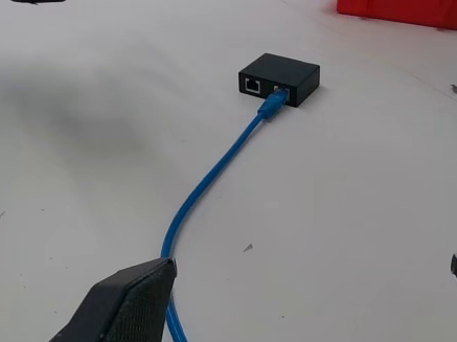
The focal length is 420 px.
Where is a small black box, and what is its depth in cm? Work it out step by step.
Location: (273, 72)
Edges: (242, 70), (316, 88)
Size in the image = sqrt((316 - 242)**2 + (88 - 70)**2) = 76 px
Physical size ~ 6.3 cm
Depth = focal length * physical size / size in the image = 420 * 6.3 / 76 = 34.8 cm
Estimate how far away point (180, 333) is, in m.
0.185
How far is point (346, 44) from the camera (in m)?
0.429
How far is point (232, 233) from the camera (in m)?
0.234
